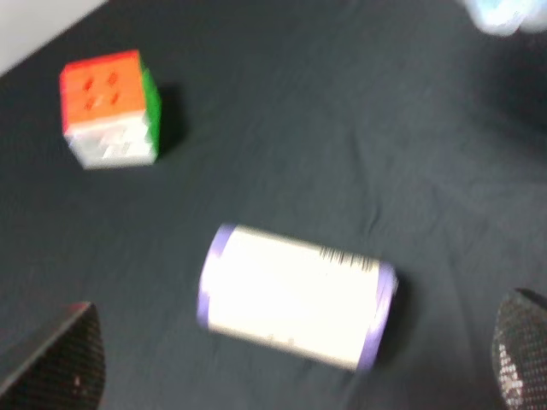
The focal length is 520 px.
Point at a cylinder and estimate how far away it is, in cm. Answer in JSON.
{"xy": [310, 301], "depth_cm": 31.7}
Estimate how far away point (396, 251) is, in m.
0.39
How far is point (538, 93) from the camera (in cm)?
44.0
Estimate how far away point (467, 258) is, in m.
0.38
